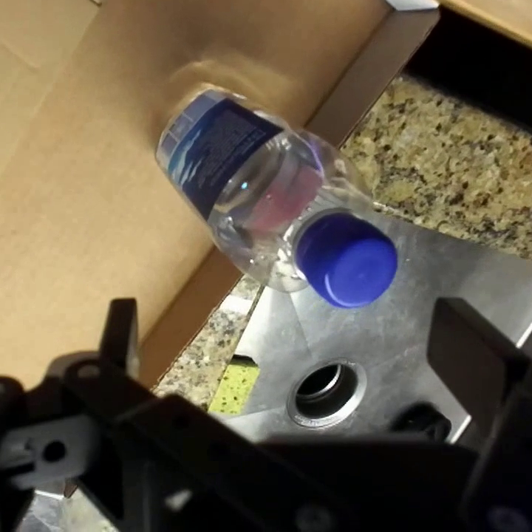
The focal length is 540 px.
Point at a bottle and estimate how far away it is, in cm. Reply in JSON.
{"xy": [273, 189], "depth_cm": 22.3}
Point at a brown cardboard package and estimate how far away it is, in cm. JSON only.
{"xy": [43, 227], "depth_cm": 35.0}
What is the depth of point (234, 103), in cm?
28.1
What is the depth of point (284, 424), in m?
0.713
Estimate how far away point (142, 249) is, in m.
0.377
